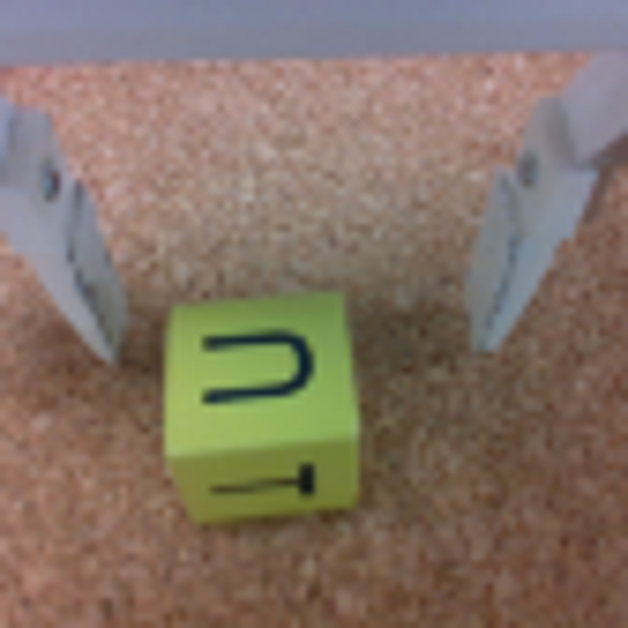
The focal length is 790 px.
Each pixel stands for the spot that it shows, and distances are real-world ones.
Query: Any idea how far the point at (355, 332) is from the point at (160, 130)? Answer in a sentence.
Result: Between the point at (355, 332) and the point at (160, 130), the distance is 3.6 inches.
Query: Point to a cork, then give the depth in inches. It may not be in the frame, in which case answer "null".
Result: (340, 115), 9.5 inches
Query: Find the yellow block. Give the pixel, then the depth in inches. It may not be in the frame, in which case answer "null".
Result: (265, 407), 5.7 inches
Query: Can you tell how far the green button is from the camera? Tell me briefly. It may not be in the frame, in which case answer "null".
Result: null
